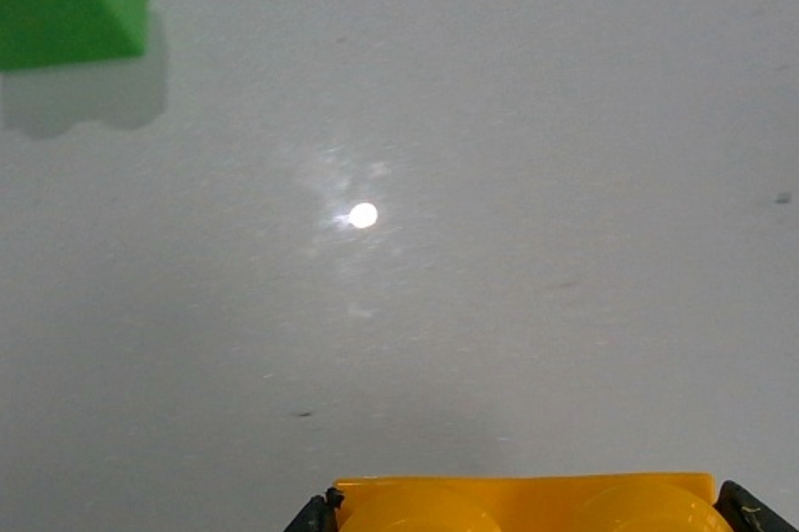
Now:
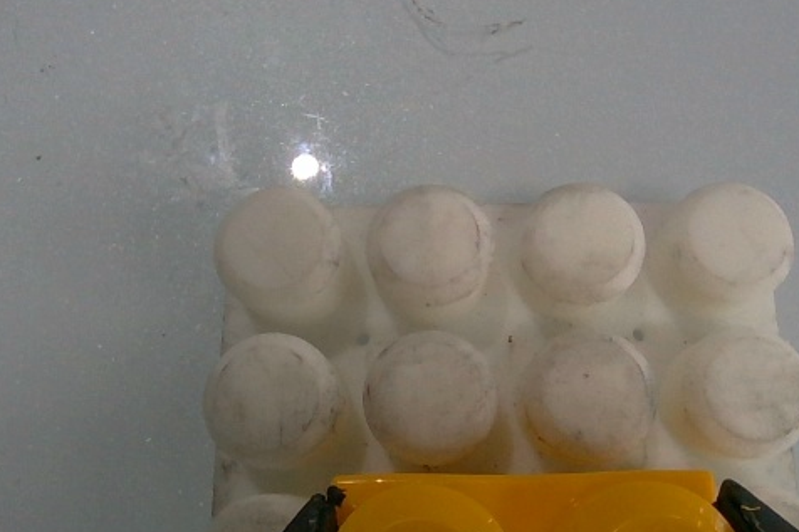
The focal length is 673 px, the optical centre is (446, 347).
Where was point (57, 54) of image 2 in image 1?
out of view
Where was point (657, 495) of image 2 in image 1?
moved
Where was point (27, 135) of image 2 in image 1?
[743, 49]
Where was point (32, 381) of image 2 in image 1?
out of view
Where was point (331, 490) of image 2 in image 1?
on the gripper
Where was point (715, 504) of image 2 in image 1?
on the gripper
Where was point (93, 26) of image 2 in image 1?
out of view
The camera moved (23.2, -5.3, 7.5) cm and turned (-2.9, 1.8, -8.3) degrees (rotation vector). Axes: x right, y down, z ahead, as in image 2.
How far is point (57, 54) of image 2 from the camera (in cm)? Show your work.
In image 1: out of view, so can't triangulate
Depth by eye ≈ 18.1 cm
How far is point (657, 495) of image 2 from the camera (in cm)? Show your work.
In image 1: it moved, so can't triangulate
Depth by eye ≈ 8.6 cm
